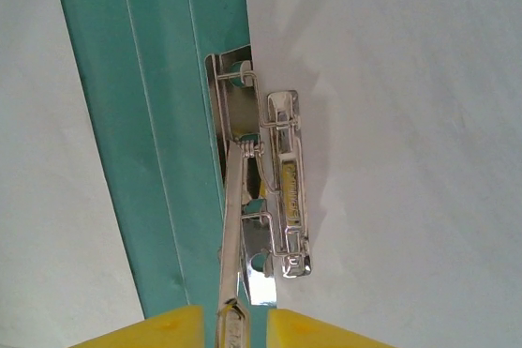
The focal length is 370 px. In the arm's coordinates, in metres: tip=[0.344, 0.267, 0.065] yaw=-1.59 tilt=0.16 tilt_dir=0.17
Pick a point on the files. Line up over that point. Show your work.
Files: pixel (145, 124)
Where the gripper would land: (236, 325)
Gap right in the picture ≈ -0.033 m
Gap up in the picture ≈ 0.045 m
Picture right, in the arm's axes = (cos(yaw), sin(yaw)) = (cos(-1.59), sin(-1.59)) = (-0.019, -1.000)
Picture up, in the arm's axes = (-sin(yaw), cos(yaw)) = (1.000, -0.019)
Move = gap right × picture right + gap up × picture up = -0.033 × (-0.019, -1.000) + 0.045 × (1.000, -0.019) = (0.046, 0.032) m
Target = tip + move = (0.344, 0.267) + (0.046, 0.032) = (0.390, 0.299) m
Length of the move = √(0.046² + 0.032²) = 0.056 m
Lined up before moving (within 0.02 m)? 0.056 ≥ 0.02, so no
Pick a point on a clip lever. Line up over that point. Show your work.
Clip lever: pixel (232, 227)
Where the gripper would land: (236, 325)
Gap right in the picture ≈ -0.001 m
Gap up in the picture ≈ 0.018 m
Picture right, in the arm's axes = (cos(yaw), sin(yaw)) = (cos(-1.59), sin(-1.59)) = (-0.019, -1.000)
Picture up, in the arm's axes = (-sin(yaw), cos(yaw)) = (1.000, -0.019)
Move = gap right × picture right + gap up × picture up = -0.001 × (-0.019, -1.000) + 0.018 × (1.000, -0.019) = (0.018, 0.001) m
Target = tip + move = (0.344, 0.267) + (0.018, 0.001) = (0.362, 0.268) m
Length of the move = √(0.018² + 0.001²) = 0.018 m
Lined up before moving (within 0.02 m)? 0.018 < 0.02, so yes
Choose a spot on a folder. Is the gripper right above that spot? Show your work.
Folder: pixel (151, 96)
Where the gripper would land: (236, 325)
Gap right in the picture ≈ -0.031 m
Gap up in the picture ≈ 0.055 m
Picture right, in the arm's axes = (cos(yaw), sin(yaw)) = (cos(-1.59), sin(-1.59)) = (-0.019, -1.000)
Picture up, in the arm's axes = (-sin(yaw), cos(yaw)) = (1.000, -0.019)
Move = gap right × picture right + gap up × picture up = -0.031 × (-0.019, -1.000) + 0.055 × (1.000, -0.019) = (0.056, 0.030) m
Target = tip + move = (0.344, 0.267) + (0.056, 0.030) = (0.400, 0.297) m
Length of the move = √(0.056² + 0.030²) = 0.064 m
Lined up (within 0.02 m)? 0.064 ≥ 0.02, so no
